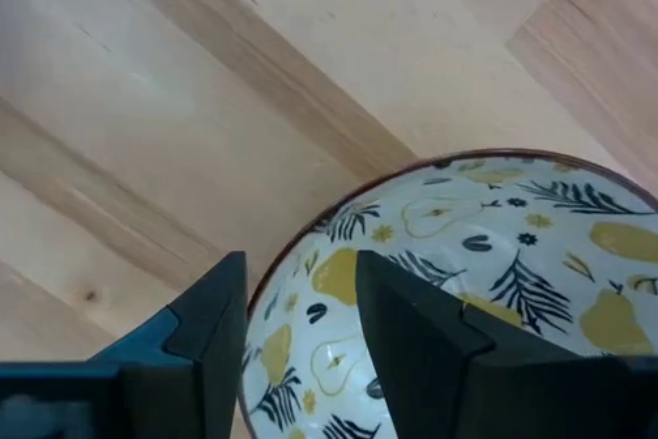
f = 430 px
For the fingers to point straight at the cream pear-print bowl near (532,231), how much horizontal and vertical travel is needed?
right 7 cm; up 0 cm
